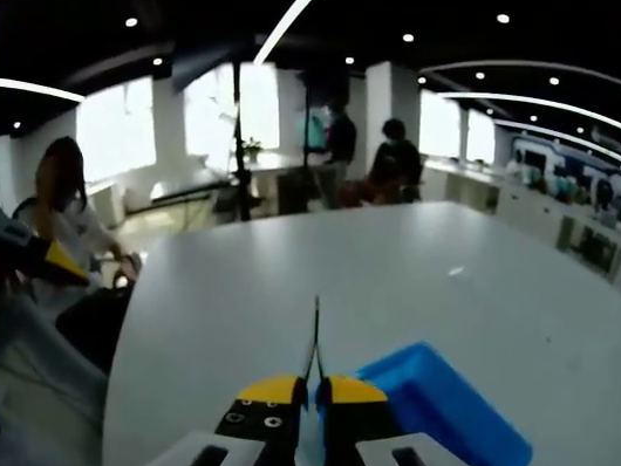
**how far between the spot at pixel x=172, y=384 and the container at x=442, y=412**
approx 28.8 cm

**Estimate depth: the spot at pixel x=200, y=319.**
Around 32.0 cm.

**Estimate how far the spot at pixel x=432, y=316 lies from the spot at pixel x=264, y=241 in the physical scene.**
Around 39.8 cm, point to point.

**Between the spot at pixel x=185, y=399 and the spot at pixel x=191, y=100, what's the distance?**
About 449.7 cm apart.

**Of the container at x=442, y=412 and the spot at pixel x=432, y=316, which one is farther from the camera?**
That's the spot at pixel x=432, y=316.

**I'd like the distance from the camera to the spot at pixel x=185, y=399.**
Somewhere near 19.3 cm.

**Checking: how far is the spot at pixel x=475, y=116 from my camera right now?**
It's 452.5 cm away.

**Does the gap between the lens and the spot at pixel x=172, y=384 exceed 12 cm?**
yes

